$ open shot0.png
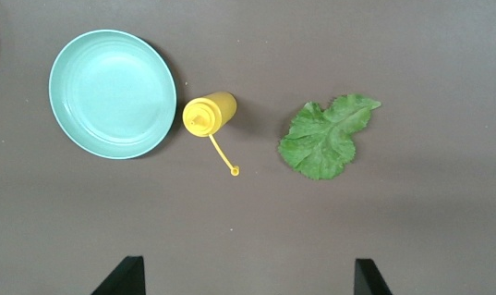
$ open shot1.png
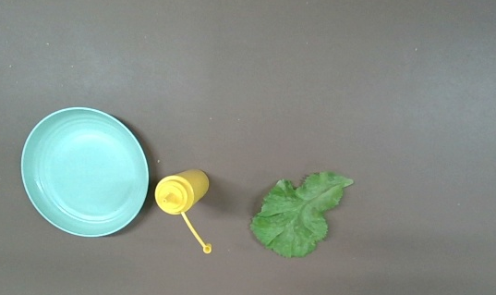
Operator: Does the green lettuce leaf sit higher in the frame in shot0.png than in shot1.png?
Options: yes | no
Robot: yes
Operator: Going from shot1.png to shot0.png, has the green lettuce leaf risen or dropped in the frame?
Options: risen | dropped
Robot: risen
